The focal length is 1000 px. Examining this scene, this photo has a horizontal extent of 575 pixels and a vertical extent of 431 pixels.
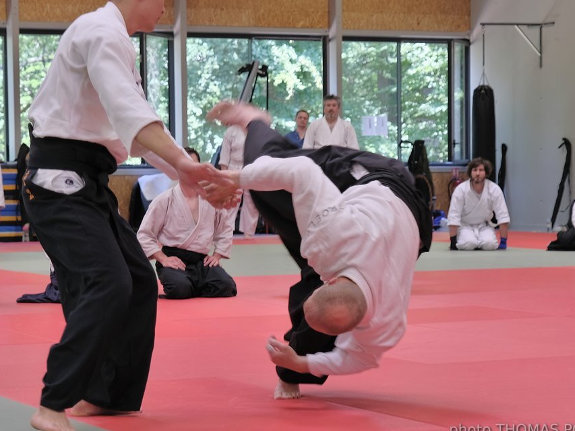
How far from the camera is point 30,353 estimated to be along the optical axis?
14.9 feet

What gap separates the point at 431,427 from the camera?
9.82 feet

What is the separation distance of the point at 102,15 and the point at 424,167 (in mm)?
13482

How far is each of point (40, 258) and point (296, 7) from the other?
7248 millimetres

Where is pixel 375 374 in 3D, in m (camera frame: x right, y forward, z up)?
(0.35, 3.97, -0.63)

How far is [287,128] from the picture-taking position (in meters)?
16.6

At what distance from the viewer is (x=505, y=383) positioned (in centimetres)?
370

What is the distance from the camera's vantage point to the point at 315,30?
16416 millimetres

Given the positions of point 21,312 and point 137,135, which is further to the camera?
point 21,312

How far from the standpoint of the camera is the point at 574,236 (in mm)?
11447

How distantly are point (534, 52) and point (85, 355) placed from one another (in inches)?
567

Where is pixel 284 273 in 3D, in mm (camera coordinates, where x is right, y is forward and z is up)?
(-24, 8890, -519)

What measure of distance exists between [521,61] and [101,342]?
47.9 feet

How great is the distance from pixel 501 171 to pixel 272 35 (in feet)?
14.6

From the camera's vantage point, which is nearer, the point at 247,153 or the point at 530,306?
the point at 247,153

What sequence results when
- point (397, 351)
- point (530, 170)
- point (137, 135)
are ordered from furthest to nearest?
point (530, 170) > point (397, 351) > point (137, 135)

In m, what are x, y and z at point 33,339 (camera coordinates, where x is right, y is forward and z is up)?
(-1.28, 5.02, -0.63)

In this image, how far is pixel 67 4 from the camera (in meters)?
15.1

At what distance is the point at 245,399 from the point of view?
3497 millimetres

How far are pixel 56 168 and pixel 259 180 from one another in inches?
24.7

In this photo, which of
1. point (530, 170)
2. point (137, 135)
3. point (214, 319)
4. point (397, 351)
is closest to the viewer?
point (137, 135)

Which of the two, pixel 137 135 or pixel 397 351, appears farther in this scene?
pixel 397 351

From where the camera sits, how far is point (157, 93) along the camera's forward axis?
15.9 meters
